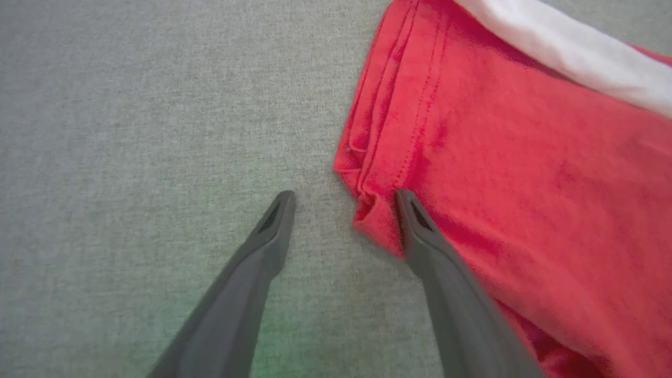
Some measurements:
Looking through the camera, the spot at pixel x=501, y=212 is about 4.3 inches away.
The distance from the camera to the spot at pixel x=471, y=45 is 5.2 inches.
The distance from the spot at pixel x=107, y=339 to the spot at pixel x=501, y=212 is 6.5 inches.
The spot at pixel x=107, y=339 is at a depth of 3.5 inches.
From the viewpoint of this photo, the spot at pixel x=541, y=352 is 3.8 inches away.
